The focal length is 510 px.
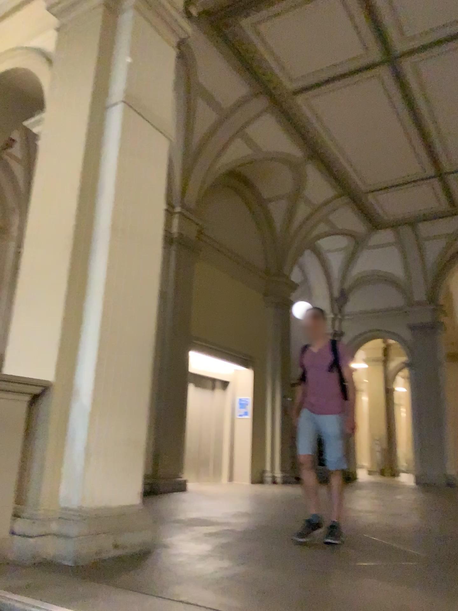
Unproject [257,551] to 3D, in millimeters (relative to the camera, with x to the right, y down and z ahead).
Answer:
(180, 1611, 3322)

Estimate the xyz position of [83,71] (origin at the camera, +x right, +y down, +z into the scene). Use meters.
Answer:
(-1.13, -1.79, 3.94)

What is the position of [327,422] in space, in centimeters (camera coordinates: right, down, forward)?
(78, 96, 413)

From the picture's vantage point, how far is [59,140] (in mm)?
3850

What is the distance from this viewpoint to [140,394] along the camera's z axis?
3508 millimetres

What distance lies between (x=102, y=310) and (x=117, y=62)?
6.44 feet

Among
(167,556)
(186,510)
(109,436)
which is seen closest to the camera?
(167,556)

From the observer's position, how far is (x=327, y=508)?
4.09 meters

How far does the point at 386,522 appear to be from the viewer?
4.77 meters

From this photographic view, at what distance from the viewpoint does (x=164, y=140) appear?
422 centimetres

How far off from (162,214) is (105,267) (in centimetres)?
79

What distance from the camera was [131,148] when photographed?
12.6ft

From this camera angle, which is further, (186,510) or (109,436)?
(186,510)

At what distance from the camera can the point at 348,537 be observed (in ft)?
13.1

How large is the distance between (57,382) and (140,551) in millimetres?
1167

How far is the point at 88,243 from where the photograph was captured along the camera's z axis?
356 centimetres

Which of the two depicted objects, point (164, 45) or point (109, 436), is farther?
point (164, 45)

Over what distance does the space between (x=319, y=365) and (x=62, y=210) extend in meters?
2.39

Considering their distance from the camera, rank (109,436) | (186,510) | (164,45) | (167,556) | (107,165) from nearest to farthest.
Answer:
(167,556) → (109,436) → (107,165) → (164,45) → (186,510)

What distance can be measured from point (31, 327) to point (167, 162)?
177 centimetres

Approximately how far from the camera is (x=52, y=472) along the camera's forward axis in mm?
3072

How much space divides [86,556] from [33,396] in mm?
984

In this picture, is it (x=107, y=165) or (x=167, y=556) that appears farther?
(x=107, y=165)
